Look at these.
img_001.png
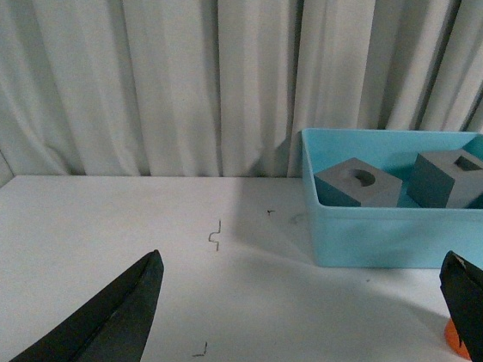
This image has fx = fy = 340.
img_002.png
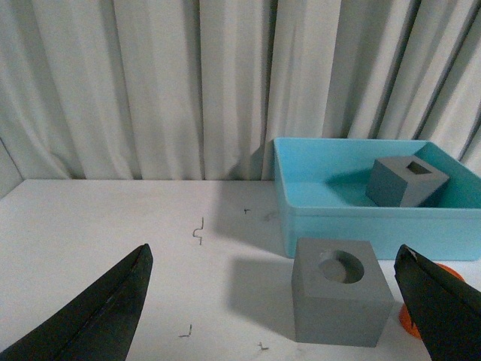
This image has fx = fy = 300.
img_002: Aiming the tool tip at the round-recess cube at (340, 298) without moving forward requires 91mm to the right and 177mm down.
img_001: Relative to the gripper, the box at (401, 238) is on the right.
